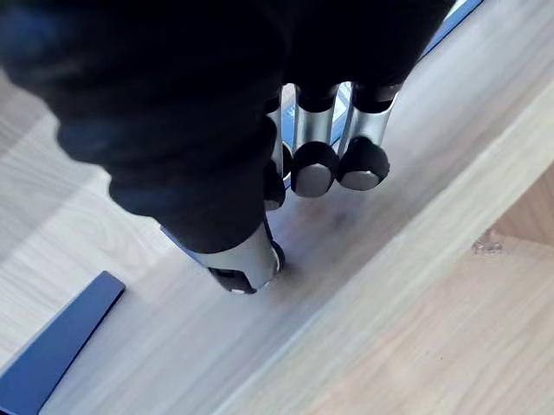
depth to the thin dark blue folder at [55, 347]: 22 cm
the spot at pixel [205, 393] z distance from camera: 9 cm
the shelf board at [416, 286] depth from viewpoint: 8 cm
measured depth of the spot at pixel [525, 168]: 9 cm
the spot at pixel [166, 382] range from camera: 11 cm
